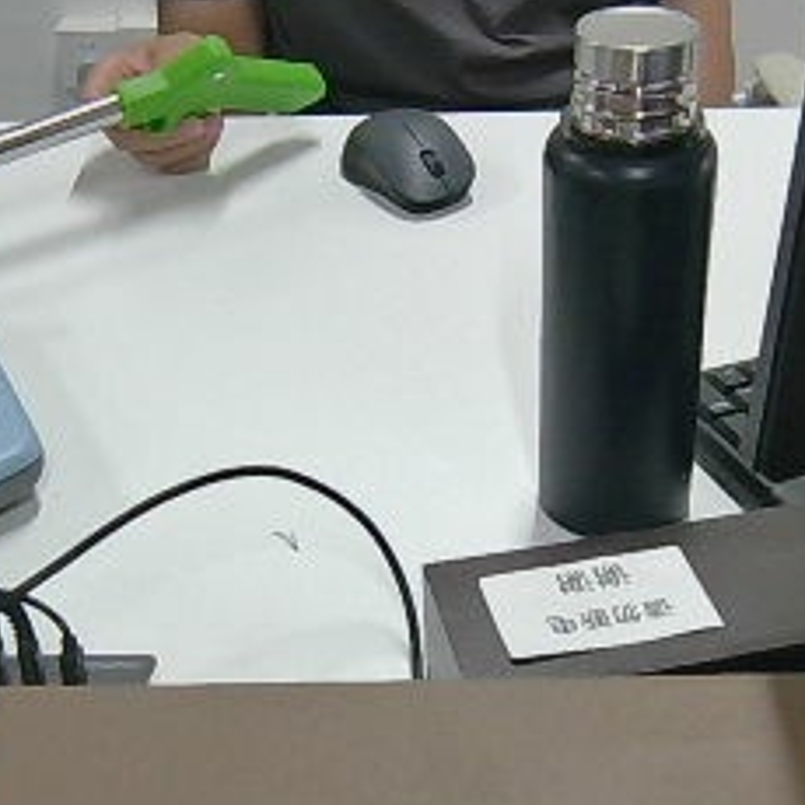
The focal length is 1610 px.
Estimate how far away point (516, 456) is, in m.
0.790
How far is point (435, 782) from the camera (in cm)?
47.4
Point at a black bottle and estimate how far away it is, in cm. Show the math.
Pixel: (635, 152)
Edges: (545, 269), (706, 272)
Size in pixels = √((706 - 545)² + (272 - 269)²) = 161 px
Real size ≈ 6.6 cm
Depth = focal length · real size / size in pixels = 1610 · 6.6 / 161 = 66.0 cm
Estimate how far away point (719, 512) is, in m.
0.753
